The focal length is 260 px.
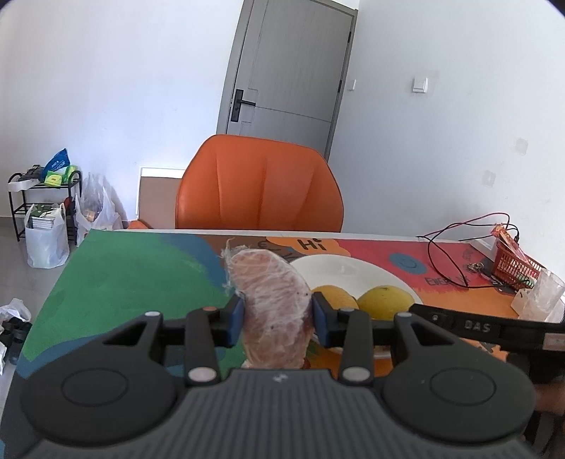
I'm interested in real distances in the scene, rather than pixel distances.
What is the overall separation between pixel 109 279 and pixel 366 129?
1.65 m

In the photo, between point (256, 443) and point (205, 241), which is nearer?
point (256, 443)

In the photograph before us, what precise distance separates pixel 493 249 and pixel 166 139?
6.209ft

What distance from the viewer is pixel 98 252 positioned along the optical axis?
13.66 inches

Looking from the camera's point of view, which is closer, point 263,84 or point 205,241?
point 205,241

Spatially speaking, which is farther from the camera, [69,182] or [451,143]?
[69,182]

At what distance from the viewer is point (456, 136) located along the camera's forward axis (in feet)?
2.97

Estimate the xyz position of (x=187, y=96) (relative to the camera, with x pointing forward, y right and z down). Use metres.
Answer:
(1.511, -0.614, -0.934)

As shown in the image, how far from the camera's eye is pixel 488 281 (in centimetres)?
51.2

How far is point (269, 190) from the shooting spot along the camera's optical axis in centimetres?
77.4

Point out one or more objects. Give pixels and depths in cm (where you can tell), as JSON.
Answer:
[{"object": "white foam net", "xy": [274, 300]}, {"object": "small red basket", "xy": [514, 263]}, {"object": "grey door", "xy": [290, 67], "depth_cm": 161.2}, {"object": "orange chair", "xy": [260, 184], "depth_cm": 76.3}]

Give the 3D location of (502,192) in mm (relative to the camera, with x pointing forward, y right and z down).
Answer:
(710, 841, -160)

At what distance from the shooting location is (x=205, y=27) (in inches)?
51.23

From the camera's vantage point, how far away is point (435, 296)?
41.5 centimetres

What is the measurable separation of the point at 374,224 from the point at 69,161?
7.005ft

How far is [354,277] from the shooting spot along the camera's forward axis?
1.271 ft

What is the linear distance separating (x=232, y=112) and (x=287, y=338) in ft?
5.92

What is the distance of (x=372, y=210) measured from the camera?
4.907 ft
